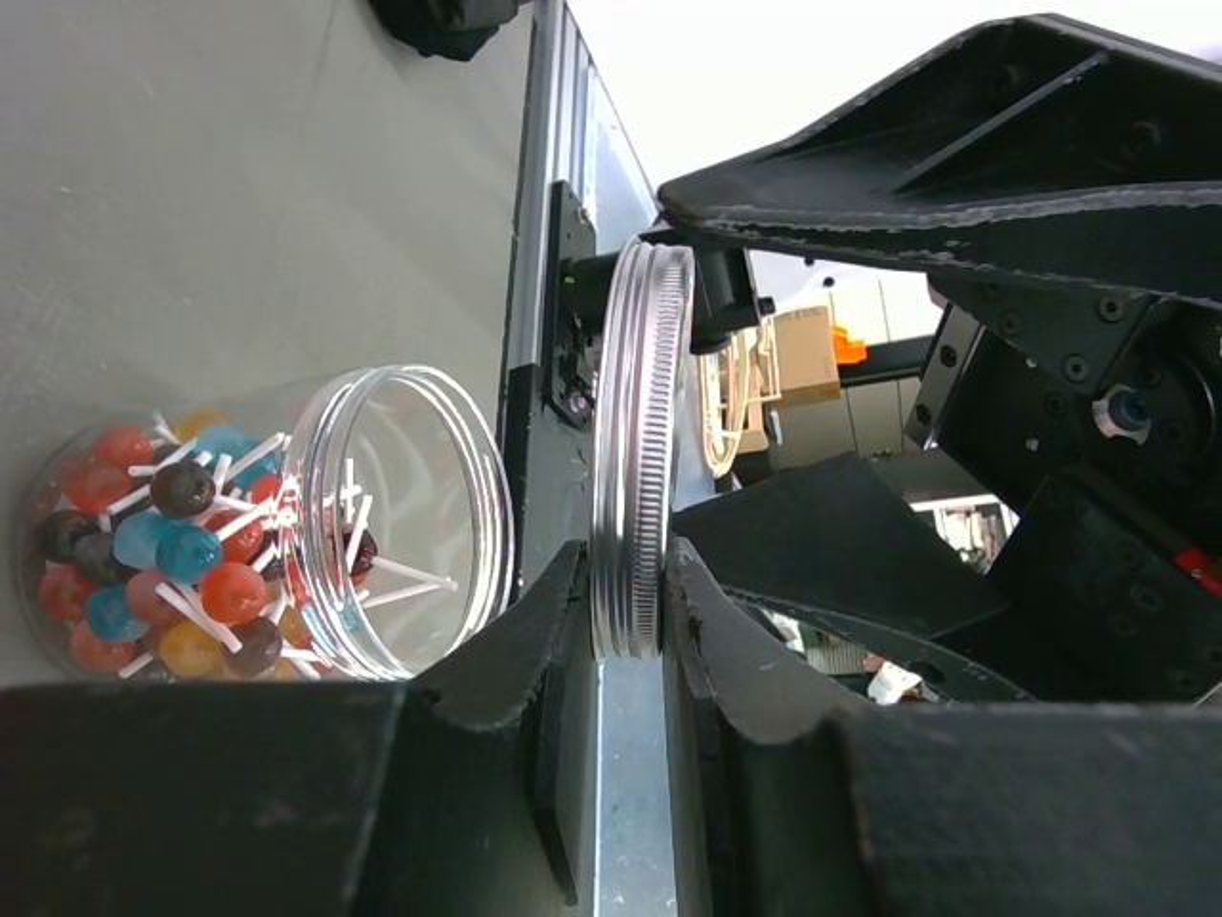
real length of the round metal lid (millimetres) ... 73
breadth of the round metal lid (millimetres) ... 12
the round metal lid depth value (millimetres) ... 120
